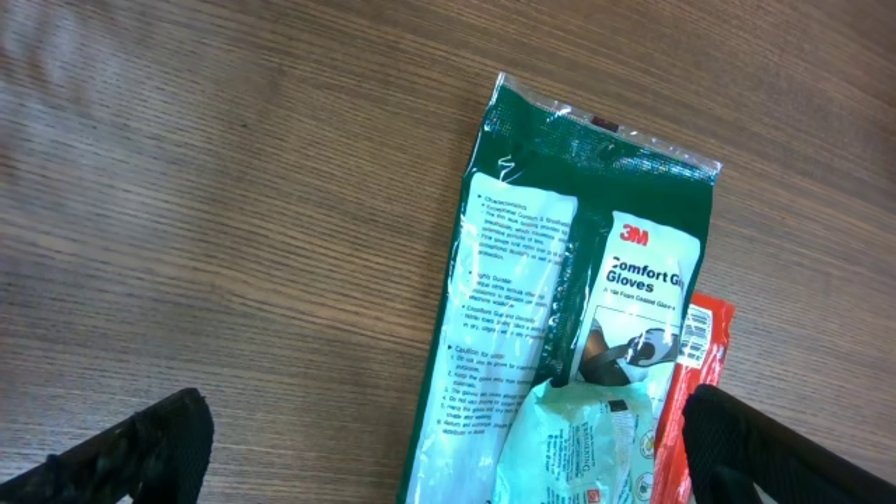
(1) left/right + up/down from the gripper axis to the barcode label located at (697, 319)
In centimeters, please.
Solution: 13.1 centimeters right, 6.4 centimeters down
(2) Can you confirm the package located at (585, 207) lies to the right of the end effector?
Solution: Yes
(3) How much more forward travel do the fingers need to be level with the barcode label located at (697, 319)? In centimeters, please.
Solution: ~12.8 centimeters
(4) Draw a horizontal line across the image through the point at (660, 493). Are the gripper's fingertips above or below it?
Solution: Above
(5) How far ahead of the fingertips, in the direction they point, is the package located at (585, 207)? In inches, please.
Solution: ~5.1 inches
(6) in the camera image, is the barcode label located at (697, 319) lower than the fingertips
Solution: No
